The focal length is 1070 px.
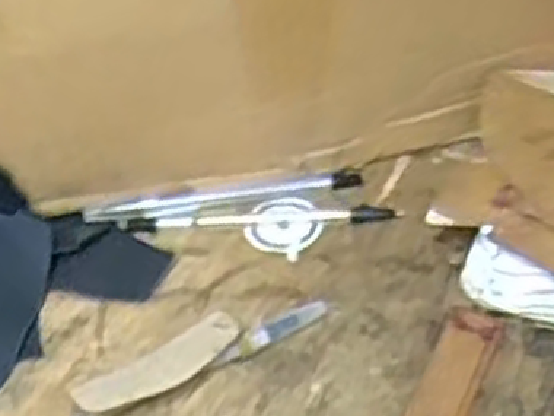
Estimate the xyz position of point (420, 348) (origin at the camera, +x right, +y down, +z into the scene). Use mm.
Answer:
(65, 64, 484)

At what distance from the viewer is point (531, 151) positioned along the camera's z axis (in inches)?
20.07

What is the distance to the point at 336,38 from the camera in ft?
1.681

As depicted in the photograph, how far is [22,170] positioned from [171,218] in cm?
7.9

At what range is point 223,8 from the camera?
490 mm

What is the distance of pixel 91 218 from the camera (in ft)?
1.842

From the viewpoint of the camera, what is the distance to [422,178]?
571mm

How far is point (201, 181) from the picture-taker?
0.565 meters

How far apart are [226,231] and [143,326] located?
0.072 m

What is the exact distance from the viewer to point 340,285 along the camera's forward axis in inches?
20.35

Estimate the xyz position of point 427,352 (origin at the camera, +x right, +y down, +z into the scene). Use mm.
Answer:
(68, 66, 482)

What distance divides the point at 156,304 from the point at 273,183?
94 mm

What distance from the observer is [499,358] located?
47.4cm

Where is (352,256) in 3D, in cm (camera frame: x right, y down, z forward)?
(3.7, 2.4, 53.2)

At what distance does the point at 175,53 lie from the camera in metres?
0.503

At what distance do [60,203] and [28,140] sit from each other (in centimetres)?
4.9

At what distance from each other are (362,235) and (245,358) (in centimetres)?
9.8

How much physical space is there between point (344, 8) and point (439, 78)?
81mm
